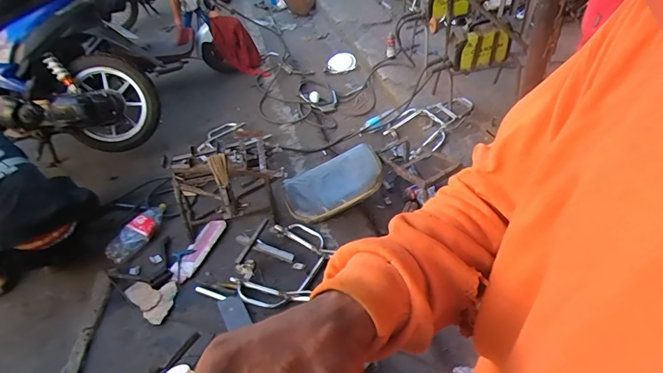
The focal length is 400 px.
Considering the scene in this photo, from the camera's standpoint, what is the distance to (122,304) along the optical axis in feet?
5.102

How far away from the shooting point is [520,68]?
255.4 cm

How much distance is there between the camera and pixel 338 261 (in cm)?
29.9

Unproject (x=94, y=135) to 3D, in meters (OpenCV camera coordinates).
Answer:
(-1.297, -0.281, 2.217)

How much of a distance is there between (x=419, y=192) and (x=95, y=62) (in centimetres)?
174.5

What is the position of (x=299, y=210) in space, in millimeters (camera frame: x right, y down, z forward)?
(-150, 112, 1875)

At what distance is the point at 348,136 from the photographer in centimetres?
249.2

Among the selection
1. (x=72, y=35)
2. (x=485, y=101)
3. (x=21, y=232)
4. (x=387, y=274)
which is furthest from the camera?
(x=485, y=101)

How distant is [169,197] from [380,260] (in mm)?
1993

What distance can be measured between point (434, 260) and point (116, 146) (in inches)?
91.45

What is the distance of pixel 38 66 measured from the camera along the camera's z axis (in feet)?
6.168

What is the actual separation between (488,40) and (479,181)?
2085mm

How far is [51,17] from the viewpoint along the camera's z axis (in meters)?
1.769

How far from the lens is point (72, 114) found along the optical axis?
1948 mm

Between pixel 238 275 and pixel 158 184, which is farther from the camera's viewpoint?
pixel 158 184

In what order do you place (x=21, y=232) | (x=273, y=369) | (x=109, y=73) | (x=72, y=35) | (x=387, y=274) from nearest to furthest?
1. (x=273, y=369)
2. (x=387, y=274)
3. (x=21, y=232)
4. (x=72, y=35)
5. (x=109, y=73)

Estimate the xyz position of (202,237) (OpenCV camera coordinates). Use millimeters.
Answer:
(-577, 230, 1816)

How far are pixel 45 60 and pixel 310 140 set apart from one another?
1375 millimetres

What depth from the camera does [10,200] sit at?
4.623 ft

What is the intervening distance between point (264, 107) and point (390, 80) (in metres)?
0.909

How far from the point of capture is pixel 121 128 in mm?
2233

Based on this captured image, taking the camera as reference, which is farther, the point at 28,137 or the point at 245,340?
the point at 28,137

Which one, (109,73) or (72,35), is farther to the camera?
(109,73)
